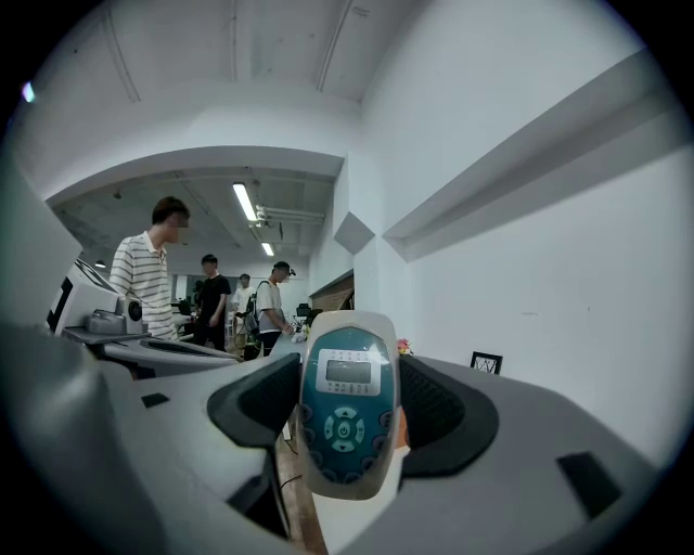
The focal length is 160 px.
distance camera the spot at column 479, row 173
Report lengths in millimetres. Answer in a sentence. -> The camera is 383 millimetres from the spot at column 479, row 173.
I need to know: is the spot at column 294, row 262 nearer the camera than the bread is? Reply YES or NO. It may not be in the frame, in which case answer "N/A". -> N/A
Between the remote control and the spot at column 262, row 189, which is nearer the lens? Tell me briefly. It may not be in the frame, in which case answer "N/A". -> Going with the remote control.
